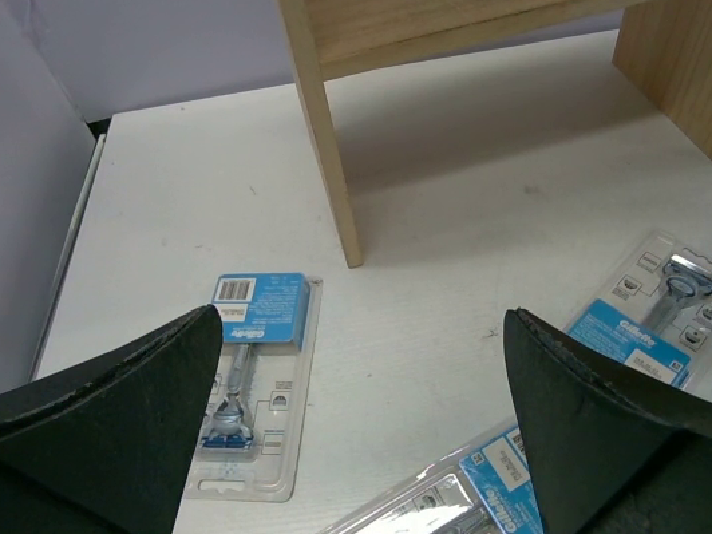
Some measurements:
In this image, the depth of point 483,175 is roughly 21.4 in.
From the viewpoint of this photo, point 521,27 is 13.2 in away.
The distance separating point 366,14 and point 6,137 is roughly 16.5 in.
